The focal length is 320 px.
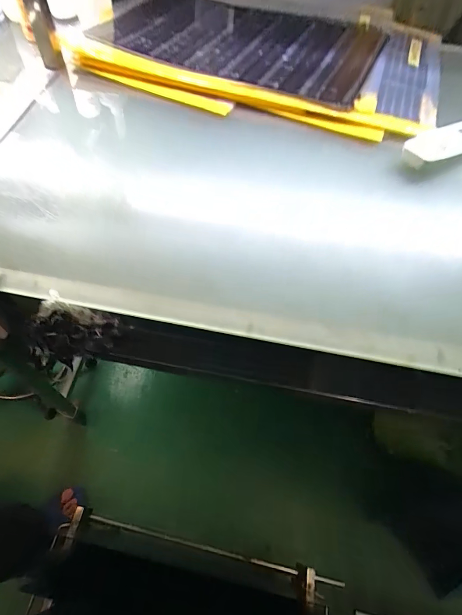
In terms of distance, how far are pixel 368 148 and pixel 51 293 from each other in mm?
561

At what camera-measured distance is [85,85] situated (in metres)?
0.695

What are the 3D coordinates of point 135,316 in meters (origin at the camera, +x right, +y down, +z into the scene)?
(-0.106, 0.012, 0.342)

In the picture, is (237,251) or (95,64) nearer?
(95,64)

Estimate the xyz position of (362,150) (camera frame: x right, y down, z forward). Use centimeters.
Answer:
(21.9, -26.1, 61.8)

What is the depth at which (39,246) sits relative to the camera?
392 millimetres

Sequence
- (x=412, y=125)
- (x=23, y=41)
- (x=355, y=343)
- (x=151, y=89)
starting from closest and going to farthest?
(x=355, y=343) → (x=412, y=125) → (x=151, y=89) → (x=23, y=41)

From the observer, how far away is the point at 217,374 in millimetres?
442

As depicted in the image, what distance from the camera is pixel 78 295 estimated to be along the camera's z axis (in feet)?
1.143

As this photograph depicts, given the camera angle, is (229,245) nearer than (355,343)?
No

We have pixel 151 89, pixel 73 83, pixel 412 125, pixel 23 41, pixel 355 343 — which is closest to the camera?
pixel 355 343

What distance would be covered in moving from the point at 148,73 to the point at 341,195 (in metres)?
0.463

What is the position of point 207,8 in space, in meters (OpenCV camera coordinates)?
(-0.076, -0.809, 0.982)

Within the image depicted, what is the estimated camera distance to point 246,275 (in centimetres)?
113.7

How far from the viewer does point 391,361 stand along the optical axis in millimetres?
338

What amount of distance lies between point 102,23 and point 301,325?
2.945 ft

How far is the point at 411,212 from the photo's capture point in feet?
2.541

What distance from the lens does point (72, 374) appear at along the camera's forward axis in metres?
0.838

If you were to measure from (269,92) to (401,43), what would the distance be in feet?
1.016

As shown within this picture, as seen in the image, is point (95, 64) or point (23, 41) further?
point (23, 41)

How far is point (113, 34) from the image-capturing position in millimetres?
783

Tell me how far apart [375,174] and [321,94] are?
18.0cm

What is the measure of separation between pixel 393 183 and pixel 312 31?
342 mm
